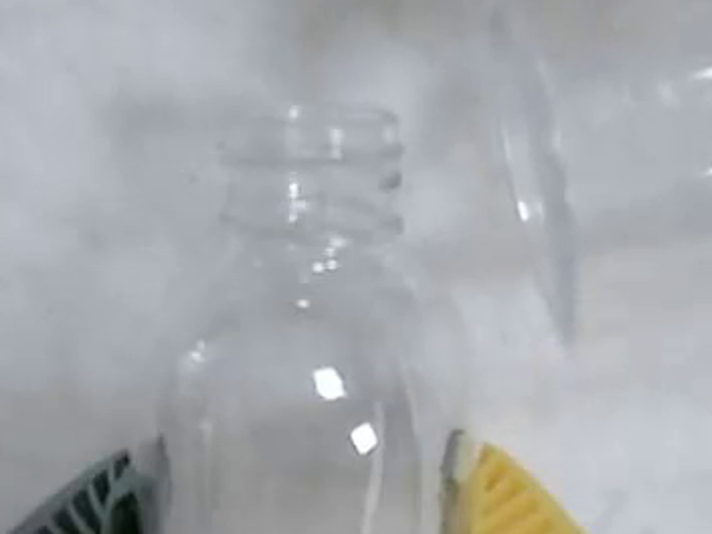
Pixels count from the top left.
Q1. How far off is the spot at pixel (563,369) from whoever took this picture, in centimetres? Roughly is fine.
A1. From where the picture was taken, the spot at pixel (563,369) is about 13 cm away.

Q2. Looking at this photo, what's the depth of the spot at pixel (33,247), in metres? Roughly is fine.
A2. The z-distance from the camera to the spot at pixel (33,247) is 0.13 m.

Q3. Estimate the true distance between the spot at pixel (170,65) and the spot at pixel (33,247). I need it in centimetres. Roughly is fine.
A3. distance from the spot at pixel (170,65) to the spot at pixel (33,247) is roughly 3 cm

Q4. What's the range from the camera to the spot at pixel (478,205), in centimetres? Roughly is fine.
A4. The z-distance from the camera to the spot at pixel (478,205) is 13 cm.

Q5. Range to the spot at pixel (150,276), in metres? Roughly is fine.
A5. Along the camera's viewing axis, the spot at pixel (150,276) is 0.13 m out.

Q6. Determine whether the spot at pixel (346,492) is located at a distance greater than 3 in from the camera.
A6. yes

